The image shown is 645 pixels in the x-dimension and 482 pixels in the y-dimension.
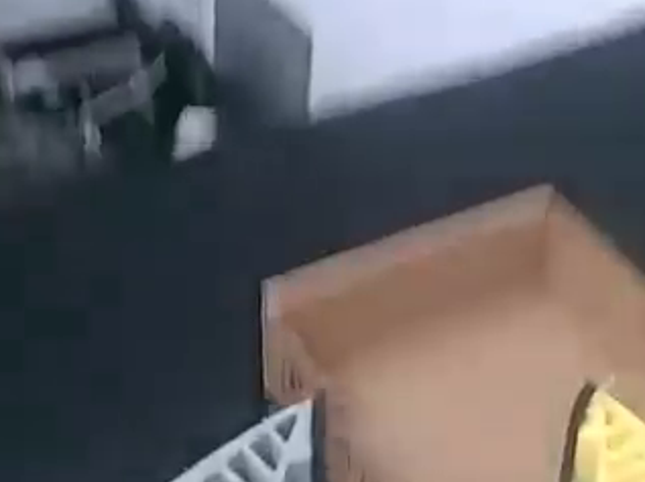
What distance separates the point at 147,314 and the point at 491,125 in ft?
0.954

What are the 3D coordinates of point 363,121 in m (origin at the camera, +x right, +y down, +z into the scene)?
(0.028, -0.082, 0.641)

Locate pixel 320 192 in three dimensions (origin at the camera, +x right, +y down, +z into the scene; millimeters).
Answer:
(-1, -30, 576)

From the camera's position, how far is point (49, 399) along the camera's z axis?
0.433 m

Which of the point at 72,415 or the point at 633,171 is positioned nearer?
the point at 72,415

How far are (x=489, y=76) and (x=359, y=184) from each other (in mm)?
179

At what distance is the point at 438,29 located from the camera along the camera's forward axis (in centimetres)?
104.6

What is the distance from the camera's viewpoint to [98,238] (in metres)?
0.530

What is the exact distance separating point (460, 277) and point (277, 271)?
0.337ft

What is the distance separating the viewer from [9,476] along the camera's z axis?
0.400 metres

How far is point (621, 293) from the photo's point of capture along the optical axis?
46.0cm

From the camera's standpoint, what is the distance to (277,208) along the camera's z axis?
0.560 metres

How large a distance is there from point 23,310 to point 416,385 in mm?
199

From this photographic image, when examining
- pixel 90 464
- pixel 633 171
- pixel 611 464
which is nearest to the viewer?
pixel 611 464

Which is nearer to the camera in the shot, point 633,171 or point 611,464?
point 611,464

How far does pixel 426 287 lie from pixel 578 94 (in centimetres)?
28.6

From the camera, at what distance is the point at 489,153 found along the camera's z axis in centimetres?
62.0

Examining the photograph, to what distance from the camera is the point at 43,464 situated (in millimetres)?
405

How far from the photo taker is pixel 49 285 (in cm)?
49.5

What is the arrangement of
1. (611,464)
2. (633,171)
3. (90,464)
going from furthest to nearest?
(633,171) → (90,464) → (611,464)

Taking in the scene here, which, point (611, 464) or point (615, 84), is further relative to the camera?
point (615, 84)

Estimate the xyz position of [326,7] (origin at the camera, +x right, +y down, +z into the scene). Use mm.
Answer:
(7, -300, 1215)

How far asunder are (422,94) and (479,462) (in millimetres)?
330
